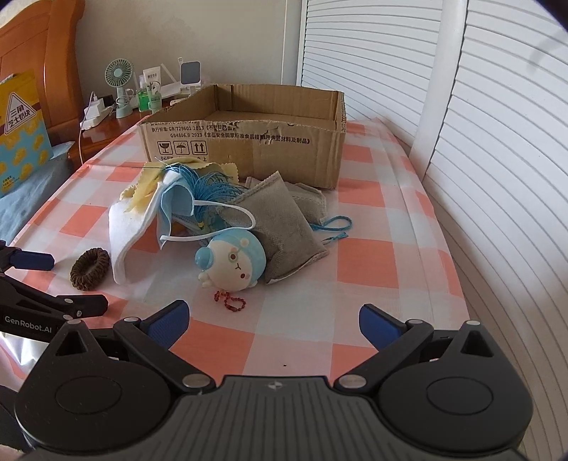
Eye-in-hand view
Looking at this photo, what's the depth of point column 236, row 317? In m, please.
0.187
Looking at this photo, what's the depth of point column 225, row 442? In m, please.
0.041
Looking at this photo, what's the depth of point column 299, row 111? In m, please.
0.451
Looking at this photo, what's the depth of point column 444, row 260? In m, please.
0.225
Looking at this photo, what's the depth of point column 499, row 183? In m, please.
0.243
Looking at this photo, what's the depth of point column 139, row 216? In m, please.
0.201
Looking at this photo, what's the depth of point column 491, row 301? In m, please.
0.274
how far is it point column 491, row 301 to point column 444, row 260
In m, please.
0.159
